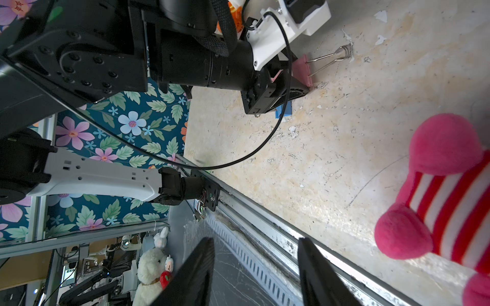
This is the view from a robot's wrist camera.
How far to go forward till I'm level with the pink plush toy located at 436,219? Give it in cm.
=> 3.0 cm.
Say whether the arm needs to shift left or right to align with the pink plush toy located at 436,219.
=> Right.
